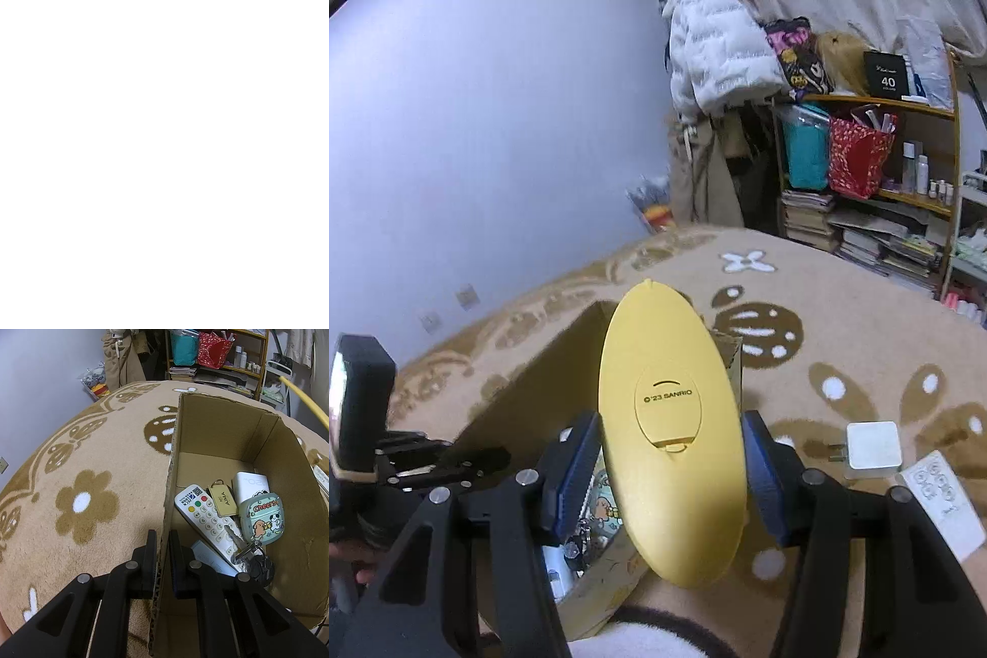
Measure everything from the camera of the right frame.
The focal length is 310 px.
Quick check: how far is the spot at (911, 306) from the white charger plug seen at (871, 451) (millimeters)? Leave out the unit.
267
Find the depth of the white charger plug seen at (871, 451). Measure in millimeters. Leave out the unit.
197
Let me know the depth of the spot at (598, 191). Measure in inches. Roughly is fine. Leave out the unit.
50
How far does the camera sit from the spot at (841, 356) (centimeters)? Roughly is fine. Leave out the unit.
30
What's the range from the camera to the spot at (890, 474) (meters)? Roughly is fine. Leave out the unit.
0.19
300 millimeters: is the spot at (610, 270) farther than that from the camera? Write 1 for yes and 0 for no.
1
